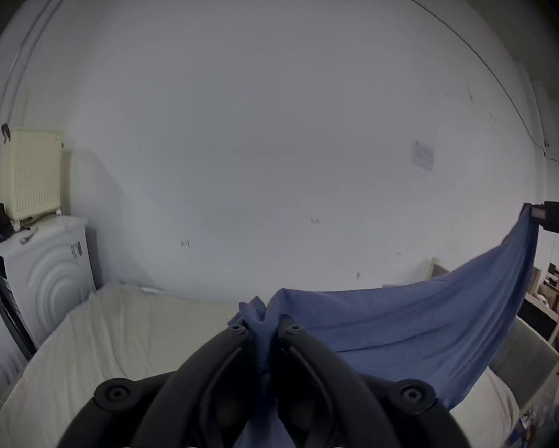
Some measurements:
Estimate the distance from the camera to the spot at (312, 238). [cm] Round it. Write numbers in words. -> one hundred centimetres
The spot at (244, 277) is how far from the camera? [cm] Round it. Write numbers in words. -> ninety-nine centimetres
How far away from the viewer does the spot at (132, 159) sit? [cm] Round it. Write numbers in words. -> seventy-nine centimetres
